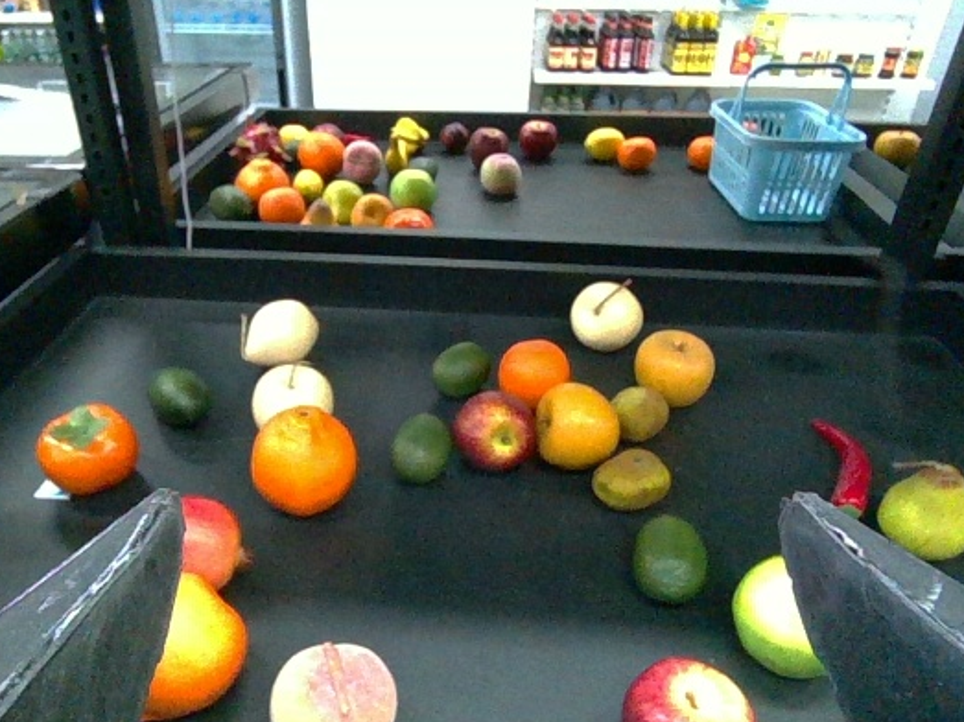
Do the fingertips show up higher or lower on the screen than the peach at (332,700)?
higher

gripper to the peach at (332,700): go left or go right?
left

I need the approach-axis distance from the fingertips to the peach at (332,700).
about 22.7 cm

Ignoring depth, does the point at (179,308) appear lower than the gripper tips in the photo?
no

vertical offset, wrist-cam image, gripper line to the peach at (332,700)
down 37.0 cm

